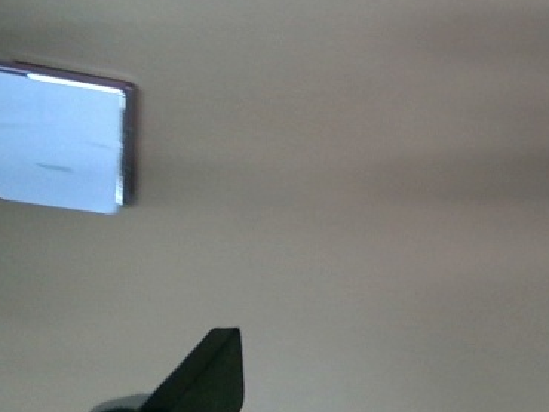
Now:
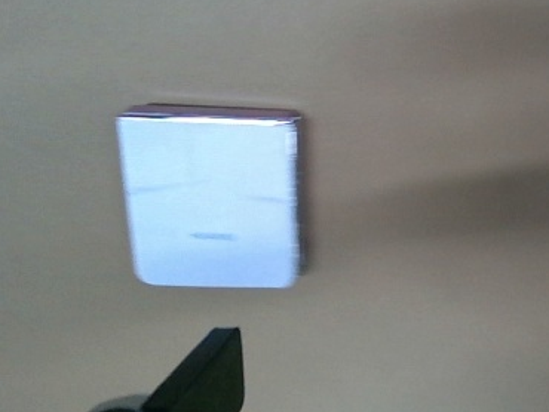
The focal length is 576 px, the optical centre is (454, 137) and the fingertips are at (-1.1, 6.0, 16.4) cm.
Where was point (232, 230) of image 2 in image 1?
[70, 165]
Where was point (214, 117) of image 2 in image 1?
[62, 79]
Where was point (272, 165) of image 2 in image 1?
[106, 120]
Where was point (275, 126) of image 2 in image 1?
[110, 92]
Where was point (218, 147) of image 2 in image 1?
[64, 102]
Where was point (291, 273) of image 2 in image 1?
[116, 203]
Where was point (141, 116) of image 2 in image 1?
[5, 69]
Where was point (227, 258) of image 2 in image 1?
[65, 186]
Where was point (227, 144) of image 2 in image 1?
[71, 100]
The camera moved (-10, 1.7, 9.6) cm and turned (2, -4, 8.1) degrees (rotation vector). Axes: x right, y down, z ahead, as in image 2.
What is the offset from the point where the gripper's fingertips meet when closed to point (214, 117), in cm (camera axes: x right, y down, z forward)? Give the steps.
Same point in image 1: (62, 79)
Lens distortion: small
Corrected for the turn = (62, 79) rotated by (-2, 4, -8.1) degrees = (116, 152)
Shift in x = 116 - 214 = -98 px
Pixels from centre = 116 - 454 = -338 px
Depth = (focal length * move right - pixels from centre * move ahead) / shift = (576 * (-10) - (-338) * 9.6) / (-98) = (-5760 - (-3244.8)) / (-98) = -2515.2 / (-98) = 25.7 cm
Right of the camera = (x - centre x) * depth / focal length = (214 - 454) * 25.7 / 576 = -10.7 cm
Down from the camera = (y - centre y) * depth / focal length = (117 - 137) * 25.7 / 576 = -0.9 cm
Offset = (right, down, depth) - fingertips = (-10.7, -0.9, 25.7) - (-1.1, 6.0, 16.4) = (-9.6, -6.9, 9.3) cm
If I closed now, would that point be between the fingertips? no
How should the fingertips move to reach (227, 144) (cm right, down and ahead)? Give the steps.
Same point in image 1: (71, 100)
Lens distortion: small
Corrected for the turn = (71, 100) rotated by (-2, 4, -8.1) degrees = (126, 170)
Shift in x = 126 - 227 = -101 px
Pixels from centre = 126 - 454 = -328 px
Depth = (focal length * move right - pixels from centre * move ahead) / shift = (576 * (-10) - (-328) * 9.6) / (-101) = (-5760 - (-3148.8)) / (-101) = -2611.2 / (-101) = 25.9 cm
Right of the camera = (x - centre x) * depth / focal length = (227 - 454) * 25.9 / 576 = -10.2 cm
Down from the camera = (y - centre y) * depth / focal length = (144 - 137) * 25.9 / 576 = 0.3 cm
Offset = (right, down, depth) - fingertips = (-10.2, 0.3, 25.9) - (-1.1, 6.0, 16.4) = (-9.1, -5.7, 9.5) cm
If I closed now, would that point be between the fingertips? no
